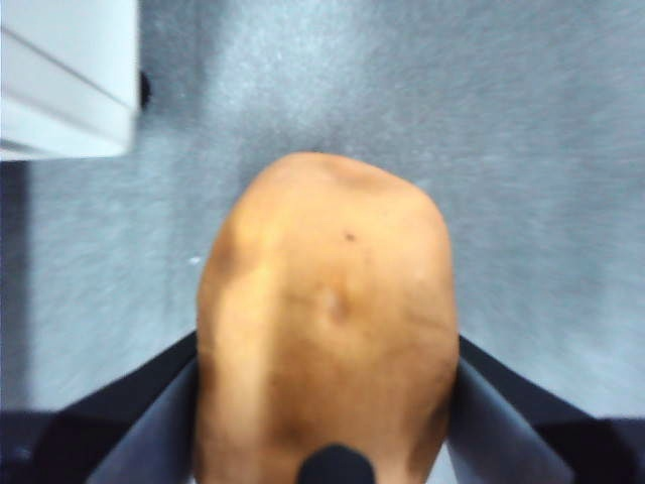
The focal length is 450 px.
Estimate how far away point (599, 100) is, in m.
0.147
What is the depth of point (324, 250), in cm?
8.5
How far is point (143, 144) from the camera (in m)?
0.161
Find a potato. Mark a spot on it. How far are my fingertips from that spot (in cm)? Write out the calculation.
Where the fingertips would meet: at (330, 328), depth ≈ 13.4 cm
Potato: at (328, 332), depth ≈ 8.0 cm
Forward = object depth − fingertip depth = 8.0 − 13.4 = -5.4 cm
Right of the fingertips ≈ 0.0 cm
Down from the fingertips ≈ -1.0 cm
Total distance = √(forward² + right² + down²) = √((-5.4)² + 0.0² + (-1.0)²) = 5.5 cm
